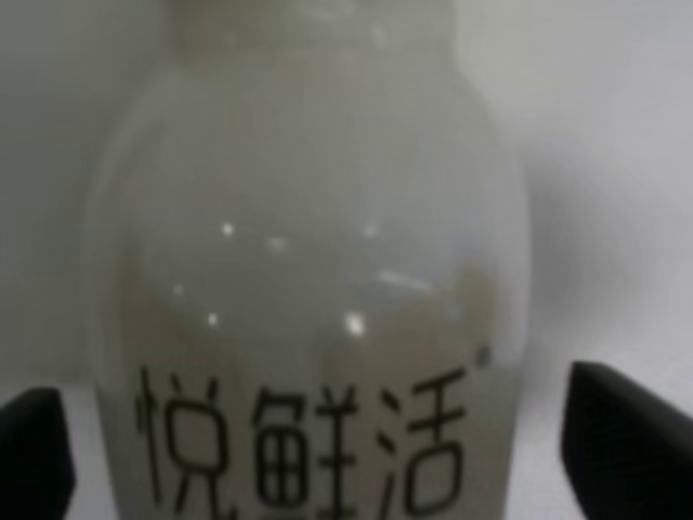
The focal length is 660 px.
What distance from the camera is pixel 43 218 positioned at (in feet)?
0.451

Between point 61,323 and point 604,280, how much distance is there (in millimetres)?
116

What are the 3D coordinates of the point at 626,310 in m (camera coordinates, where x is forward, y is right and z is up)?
(0.140, 0.057, -0.008)

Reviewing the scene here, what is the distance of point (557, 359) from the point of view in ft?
0.474

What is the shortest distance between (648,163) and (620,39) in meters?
0.025

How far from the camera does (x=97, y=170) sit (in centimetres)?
13.9

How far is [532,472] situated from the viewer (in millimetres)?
149

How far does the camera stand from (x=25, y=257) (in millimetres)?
139

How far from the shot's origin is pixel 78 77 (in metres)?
0.132

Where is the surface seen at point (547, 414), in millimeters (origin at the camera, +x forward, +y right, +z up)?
(148, 43, -31)

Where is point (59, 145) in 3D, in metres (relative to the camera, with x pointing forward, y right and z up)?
(0.135, -0.059, 0.026)

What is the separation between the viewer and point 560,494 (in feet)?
0.489

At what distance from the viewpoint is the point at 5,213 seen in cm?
13.7

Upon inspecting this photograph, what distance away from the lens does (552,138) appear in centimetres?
13.4

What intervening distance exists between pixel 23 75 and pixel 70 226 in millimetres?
31

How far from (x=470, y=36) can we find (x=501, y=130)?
1.9 cm

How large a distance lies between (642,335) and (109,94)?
12.0 centimetres
